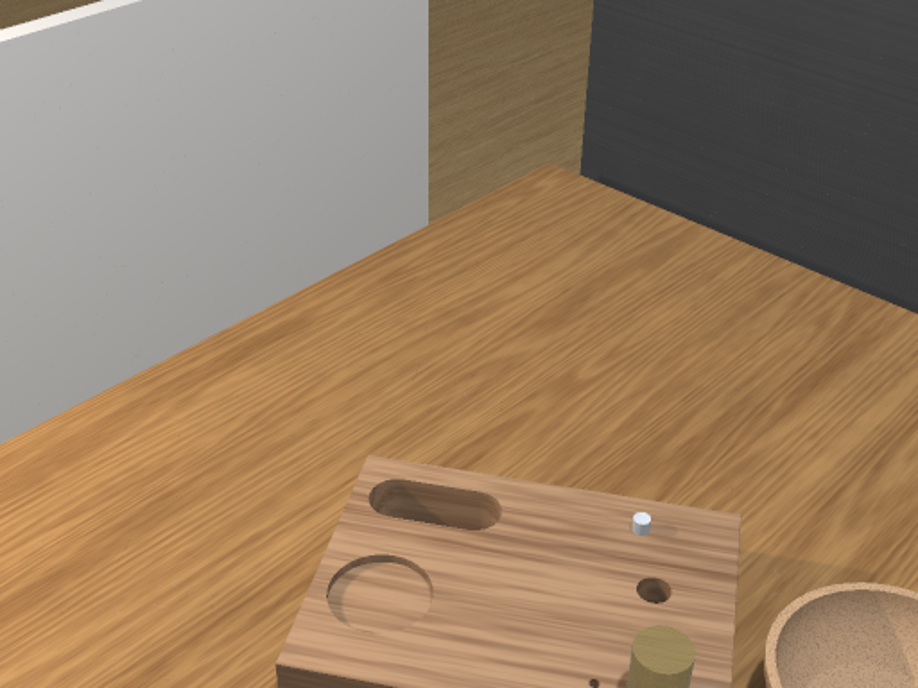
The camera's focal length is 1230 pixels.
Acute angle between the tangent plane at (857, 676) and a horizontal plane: 0°
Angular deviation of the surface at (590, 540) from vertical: 90°
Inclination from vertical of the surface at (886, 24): 0°
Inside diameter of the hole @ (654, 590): 1.8 centimetres
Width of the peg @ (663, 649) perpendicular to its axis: 2.8 centimetres
